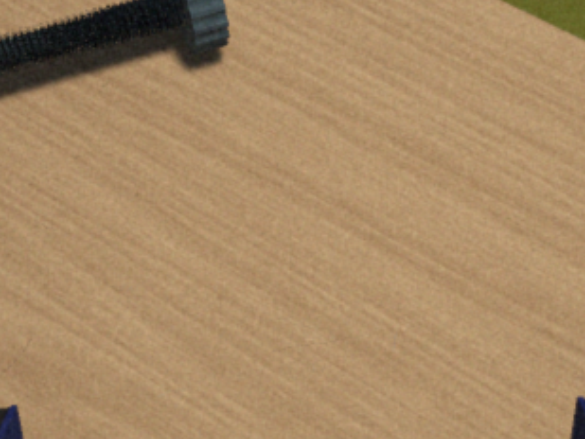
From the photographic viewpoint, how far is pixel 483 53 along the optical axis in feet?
1.116

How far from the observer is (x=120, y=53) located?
32.9 cm

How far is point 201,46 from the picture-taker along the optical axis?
12.39 inches

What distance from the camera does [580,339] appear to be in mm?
290

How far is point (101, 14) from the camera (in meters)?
0.305

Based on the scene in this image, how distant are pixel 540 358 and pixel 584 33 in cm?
99.2

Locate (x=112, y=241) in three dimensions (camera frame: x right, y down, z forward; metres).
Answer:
(-0.065, 0.008, 0.294)

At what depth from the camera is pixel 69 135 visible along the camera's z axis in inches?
12.26

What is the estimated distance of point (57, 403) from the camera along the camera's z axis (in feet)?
0.881

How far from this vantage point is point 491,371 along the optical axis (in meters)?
0.283

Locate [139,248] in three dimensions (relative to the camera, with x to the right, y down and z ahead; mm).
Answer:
(-55, 10, 293)
